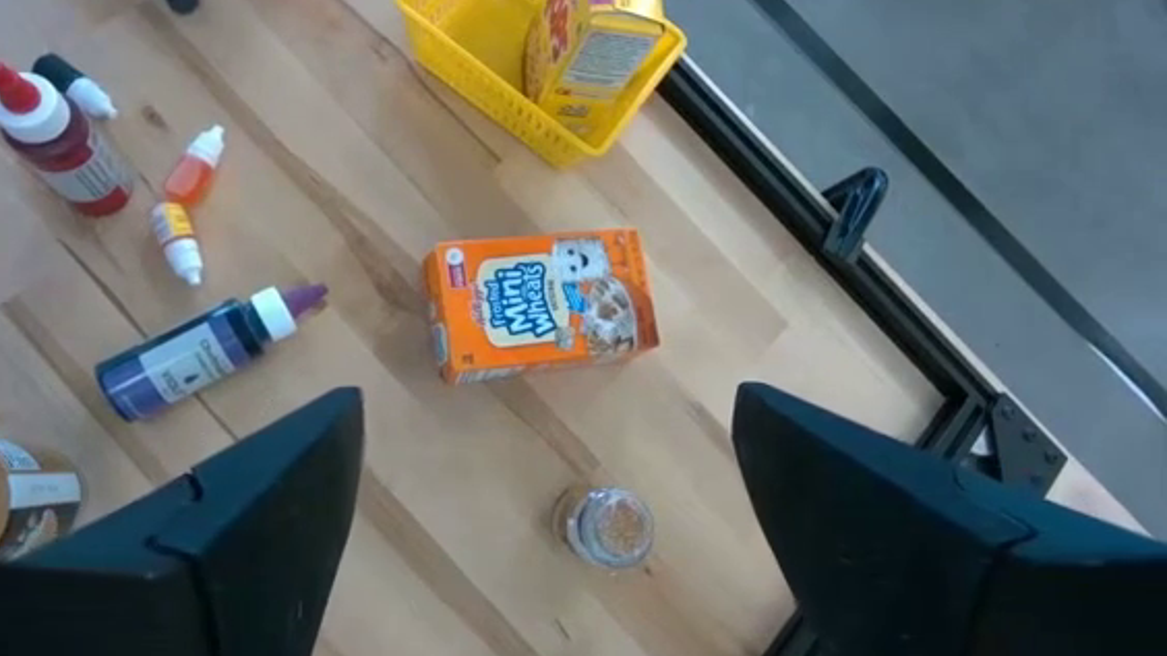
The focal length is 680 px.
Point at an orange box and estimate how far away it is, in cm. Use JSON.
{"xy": [541, 307], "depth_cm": 37.3}
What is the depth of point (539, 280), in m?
0.377
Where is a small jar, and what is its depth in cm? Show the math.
Position in the image: (609, 524)
Edge pixels: (603, 487), (603, 565)
Apparent span = 565 - 487 = 78 px
Actual span ≈ 3.9 cm
Depth = focal length × actual span / apparent span = 680 × 3.9 / 78 = 34.0 cm
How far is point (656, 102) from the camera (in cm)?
47.6
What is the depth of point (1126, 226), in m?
1.702
